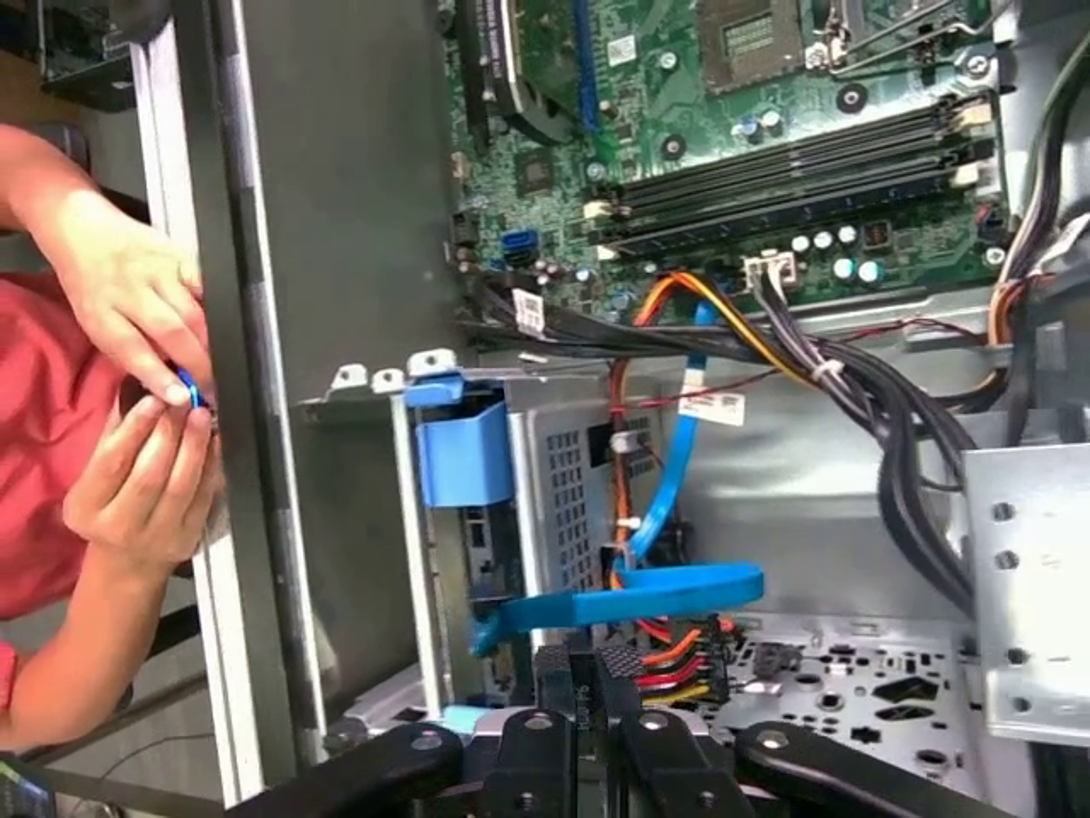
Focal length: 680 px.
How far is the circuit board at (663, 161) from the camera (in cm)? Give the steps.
True size ≈ 24.3 cm
Edges: (453, 161), (990, 161)
Apparent size = 990 - 453 = 537 px
Depth = focal length * true size / apparent size = 680 * 24.3 / 537 = 30.8 cm
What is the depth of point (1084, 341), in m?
0.174
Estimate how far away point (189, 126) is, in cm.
22.7
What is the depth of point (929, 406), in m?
0.212
